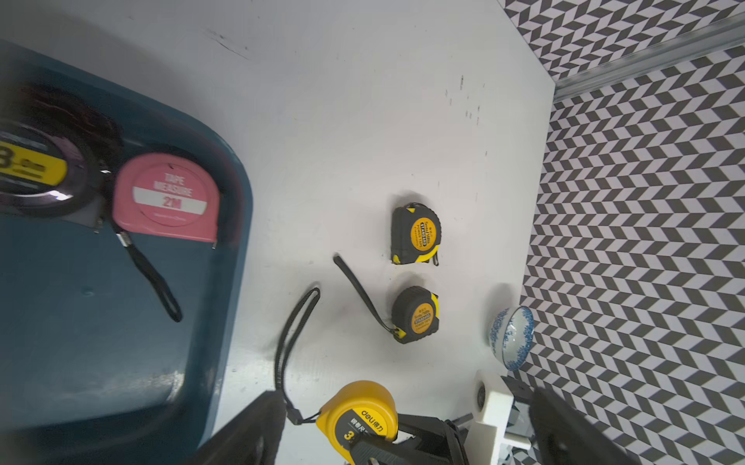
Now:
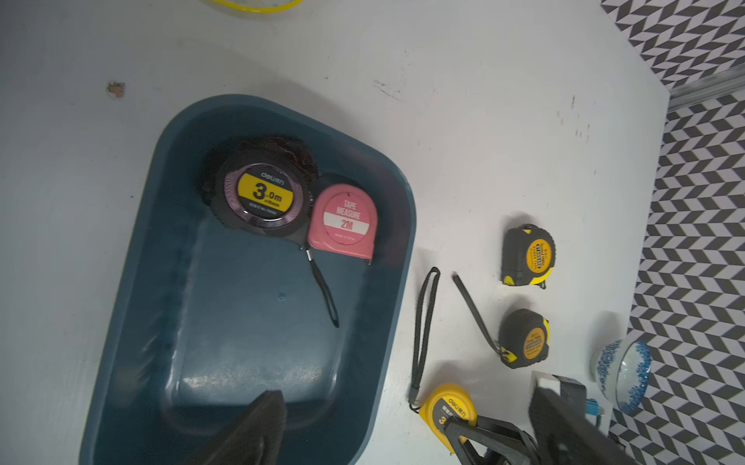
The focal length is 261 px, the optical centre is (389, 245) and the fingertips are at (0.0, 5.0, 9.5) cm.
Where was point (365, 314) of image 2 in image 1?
[215, 305]
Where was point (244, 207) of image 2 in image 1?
out of view
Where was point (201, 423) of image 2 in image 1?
out of view
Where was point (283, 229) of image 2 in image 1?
[55, 207]
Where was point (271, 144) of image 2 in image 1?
[19, 95]
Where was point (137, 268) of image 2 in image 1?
out of view
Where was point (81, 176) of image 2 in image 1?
out of view
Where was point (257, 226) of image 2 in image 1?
[6, 204]
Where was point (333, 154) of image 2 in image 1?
[136, 115]
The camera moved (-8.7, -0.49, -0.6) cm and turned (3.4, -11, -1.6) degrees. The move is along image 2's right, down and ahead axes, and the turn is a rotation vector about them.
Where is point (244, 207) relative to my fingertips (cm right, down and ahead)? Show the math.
Match in image 1: out of view, so can't triangulate
Depth ~ 19.1 cm
Right of the camera ~ -10.7 cm
Down from the camera ~ -2.6 cm
Offset = (right, down, depth) - fingertips = (-10.7, -2.6, 19.1) - (0.0, 5.0, 9.5) = (-10.7, -7.6, 9.6) cm
If I closed now, would that point be between the fingertips? no
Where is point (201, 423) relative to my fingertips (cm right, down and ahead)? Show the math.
Match in image 1: out of view, so can't triangulate
Depth ~ 21.0 cm
Right of the camera ~ -15.3 cm
Down from the camera ~ 13.5 cm
Offset = (right, down, depth) - fingertips = (-15.3, 13.5, 21.0) - (0.0, 5.0, 9.5) = (-15.3, 8.5, 11.5) cm
If I closed now, would that point be between the fingertips? no
